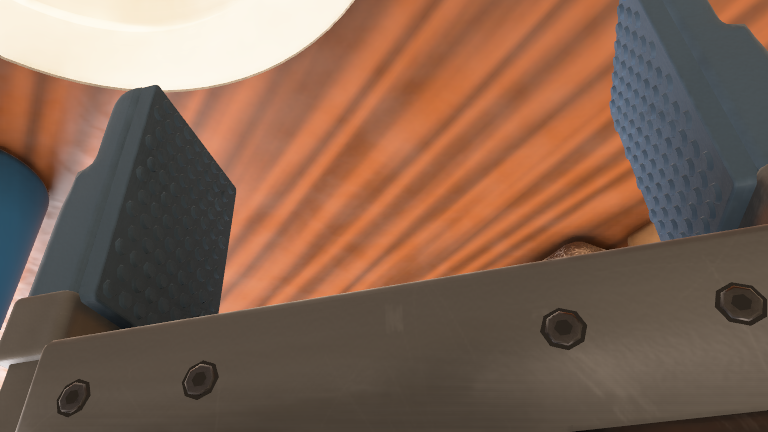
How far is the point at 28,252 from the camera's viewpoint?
1.242 ft

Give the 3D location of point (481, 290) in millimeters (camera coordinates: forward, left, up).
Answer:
(67, -11, -9)

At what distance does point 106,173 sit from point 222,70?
8.39 inches

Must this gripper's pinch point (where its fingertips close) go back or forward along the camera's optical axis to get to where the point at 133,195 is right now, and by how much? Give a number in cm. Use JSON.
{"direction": "back", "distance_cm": 2.2}

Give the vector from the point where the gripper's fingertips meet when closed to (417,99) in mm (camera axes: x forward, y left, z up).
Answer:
(222, -18, 45)

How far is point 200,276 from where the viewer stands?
12.4cm

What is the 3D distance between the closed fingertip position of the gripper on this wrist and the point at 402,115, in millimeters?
236

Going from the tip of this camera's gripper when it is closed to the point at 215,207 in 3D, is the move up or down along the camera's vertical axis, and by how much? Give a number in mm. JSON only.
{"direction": "down", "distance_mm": 25}

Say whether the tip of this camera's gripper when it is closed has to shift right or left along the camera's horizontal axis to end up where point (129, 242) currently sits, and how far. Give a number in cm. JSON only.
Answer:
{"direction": "left", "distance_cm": 4.8}

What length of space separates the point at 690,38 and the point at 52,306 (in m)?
0.109

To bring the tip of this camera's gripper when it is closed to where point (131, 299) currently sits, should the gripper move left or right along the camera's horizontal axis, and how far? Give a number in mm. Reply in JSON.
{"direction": "left", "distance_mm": 46}

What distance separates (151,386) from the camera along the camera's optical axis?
0.232 ft

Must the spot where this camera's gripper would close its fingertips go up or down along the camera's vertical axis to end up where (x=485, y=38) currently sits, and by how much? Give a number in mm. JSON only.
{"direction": "up", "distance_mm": 72}

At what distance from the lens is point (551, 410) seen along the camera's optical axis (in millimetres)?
57

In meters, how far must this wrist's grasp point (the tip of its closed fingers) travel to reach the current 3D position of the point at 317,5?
0.170

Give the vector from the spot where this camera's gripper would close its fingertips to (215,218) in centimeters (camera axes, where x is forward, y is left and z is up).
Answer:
(0.8, 4.3, -2.7)

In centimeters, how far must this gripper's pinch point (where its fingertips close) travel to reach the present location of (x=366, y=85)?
21.8

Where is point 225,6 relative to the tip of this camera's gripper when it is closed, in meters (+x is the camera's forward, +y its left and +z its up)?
(0.151, 0.080, 0.076)

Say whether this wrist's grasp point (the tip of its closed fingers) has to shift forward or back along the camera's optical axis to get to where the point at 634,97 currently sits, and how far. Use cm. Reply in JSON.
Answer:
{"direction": "back", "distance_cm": 1.9}
